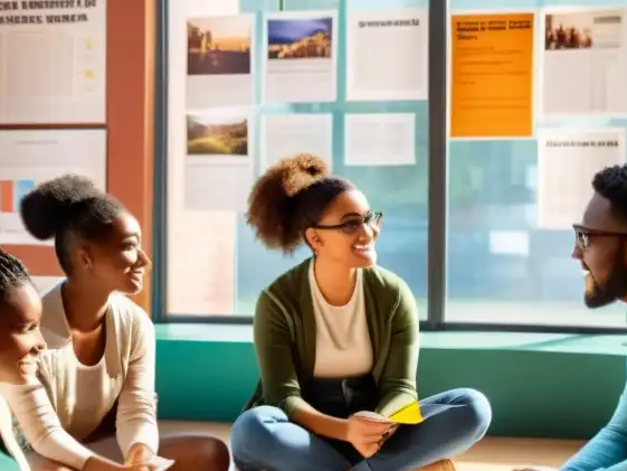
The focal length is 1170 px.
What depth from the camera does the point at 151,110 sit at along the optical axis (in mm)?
5448

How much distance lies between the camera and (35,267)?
5525 mm

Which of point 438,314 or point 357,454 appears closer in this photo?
point 357,454

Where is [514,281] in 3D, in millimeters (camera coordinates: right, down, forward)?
(895, 204, 5133)

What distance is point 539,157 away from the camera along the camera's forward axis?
200 inches

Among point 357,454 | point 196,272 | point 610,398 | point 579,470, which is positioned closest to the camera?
point 579,470

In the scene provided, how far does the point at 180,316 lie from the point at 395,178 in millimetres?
1219

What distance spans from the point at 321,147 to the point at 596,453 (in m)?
2.75

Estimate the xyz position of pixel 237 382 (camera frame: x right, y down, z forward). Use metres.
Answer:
(-0.33, 0.64, 5.13)

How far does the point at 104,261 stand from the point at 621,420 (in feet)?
4.75

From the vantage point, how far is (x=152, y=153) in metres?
5.46

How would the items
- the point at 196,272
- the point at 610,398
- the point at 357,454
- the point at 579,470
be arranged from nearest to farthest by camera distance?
the point at 579,470 < the point at 357,454 < the point at 610,398 < the point at 196,272

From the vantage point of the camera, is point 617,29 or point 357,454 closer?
point 357,454

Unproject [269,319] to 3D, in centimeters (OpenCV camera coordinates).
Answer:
(-14, 27, 381)

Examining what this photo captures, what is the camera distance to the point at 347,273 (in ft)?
12.7

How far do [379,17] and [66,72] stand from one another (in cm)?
147

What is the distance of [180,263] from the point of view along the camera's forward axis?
5554 mm

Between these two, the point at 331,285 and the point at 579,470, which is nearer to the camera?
the point at 579,470

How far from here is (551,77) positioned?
199 inches

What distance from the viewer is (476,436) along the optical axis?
375cm

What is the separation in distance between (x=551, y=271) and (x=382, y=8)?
140 centimetres

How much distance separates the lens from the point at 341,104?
5324 millimetres

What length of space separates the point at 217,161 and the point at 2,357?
10.6 ft
